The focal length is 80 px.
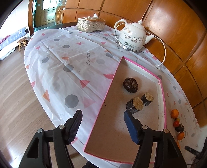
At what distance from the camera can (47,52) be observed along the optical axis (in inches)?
8.54

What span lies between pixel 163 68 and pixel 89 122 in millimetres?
524

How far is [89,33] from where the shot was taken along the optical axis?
1.318 ft

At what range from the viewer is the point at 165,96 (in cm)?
26.0

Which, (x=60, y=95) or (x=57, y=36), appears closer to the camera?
(x=60, y=95)

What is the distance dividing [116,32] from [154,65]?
1.021 feet

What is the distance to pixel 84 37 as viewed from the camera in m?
0.34

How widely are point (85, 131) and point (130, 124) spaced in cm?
9.0

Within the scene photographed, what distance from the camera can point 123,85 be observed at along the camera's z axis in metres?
0.21

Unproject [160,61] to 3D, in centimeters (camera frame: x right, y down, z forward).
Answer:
(38.8, -19.0, 40.1)

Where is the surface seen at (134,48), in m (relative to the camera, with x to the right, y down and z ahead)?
(0.173, -0.220, 0.361)

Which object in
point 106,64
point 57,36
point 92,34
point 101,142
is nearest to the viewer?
point 101,142

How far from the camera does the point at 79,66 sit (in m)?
0.21

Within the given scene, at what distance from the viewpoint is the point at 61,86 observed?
0.17 metres

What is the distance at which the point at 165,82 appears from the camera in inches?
11.97

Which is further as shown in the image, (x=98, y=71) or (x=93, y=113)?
(x=98, y=71)

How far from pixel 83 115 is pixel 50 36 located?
0.45m
